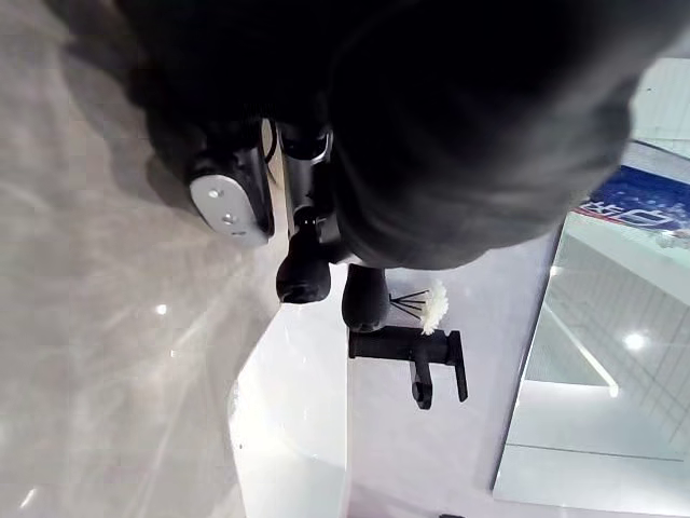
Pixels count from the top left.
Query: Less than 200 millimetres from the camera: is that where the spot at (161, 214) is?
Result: Yes
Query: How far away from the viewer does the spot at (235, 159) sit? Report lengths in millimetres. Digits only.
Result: 99
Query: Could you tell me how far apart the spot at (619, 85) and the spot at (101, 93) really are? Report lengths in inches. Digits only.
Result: 5
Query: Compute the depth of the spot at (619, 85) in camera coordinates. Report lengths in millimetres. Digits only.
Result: 46
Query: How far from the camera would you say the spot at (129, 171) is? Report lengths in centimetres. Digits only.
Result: 10
